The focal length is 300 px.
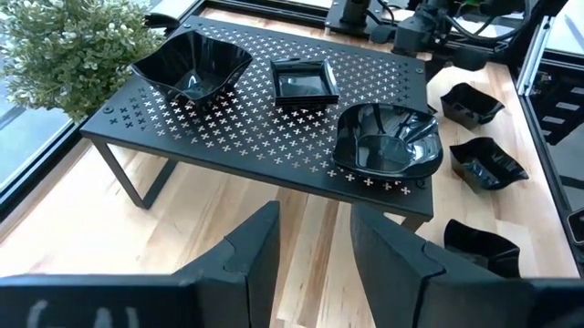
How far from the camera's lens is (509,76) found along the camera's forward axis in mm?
640

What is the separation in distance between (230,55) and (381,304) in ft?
0.942

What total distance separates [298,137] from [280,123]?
0.025 meters

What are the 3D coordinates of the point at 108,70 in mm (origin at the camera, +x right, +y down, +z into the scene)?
(-217, -112, 342)

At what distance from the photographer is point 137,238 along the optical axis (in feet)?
1.201

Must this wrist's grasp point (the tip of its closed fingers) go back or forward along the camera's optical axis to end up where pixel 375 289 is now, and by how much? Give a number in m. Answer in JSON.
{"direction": "back", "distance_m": 0.026}

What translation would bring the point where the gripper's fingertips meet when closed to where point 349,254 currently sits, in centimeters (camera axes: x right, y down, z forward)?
(5.9, 9.2, 26.2)

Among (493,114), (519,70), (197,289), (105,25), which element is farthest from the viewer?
(519,70)

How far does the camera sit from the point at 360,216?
0.308 ft

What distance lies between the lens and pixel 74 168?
0.421m

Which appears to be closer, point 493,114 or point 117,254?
point 117,254

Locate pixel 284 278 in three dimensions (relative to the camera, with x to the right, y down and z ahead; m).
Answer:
(-0.011, 0.132, 0.349)

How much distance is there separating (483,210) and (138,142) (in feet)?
1.482

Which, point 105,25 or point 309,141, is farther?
point 105,25

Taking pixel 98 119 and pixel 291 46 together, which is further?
pixel 291 46

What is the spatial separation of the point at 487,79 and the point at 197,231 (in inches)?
25.67

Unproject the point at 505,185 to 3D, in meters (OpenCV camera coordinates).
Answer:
(0.303, 0.027, 0.421)

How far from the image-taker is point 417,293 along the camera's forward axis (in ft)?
0.205

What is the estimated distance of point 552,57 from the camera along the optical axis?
2.141 feet

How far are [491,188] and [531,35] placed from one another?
416 mm

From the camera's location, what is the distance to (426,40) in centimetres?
42.9

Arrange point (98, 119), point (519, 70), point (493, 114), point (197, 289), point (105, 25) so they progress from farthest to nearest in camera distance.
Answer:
point (519, 70) → point (493, 114) → point (105, 25) → point (98, 119) → point (197, 289)

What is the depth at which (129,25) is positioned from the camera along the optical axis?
362 mm

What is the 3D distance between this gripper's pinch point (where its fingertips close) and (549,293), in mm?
77

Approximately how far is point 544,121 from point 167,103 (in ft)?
2.851

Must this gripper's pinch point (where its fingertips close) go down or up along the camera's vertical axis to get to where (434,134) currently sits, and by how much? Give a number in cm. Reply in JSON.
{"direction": "up", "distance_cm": 4.7}

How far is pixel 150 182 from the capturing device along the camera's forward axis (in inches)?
16.29
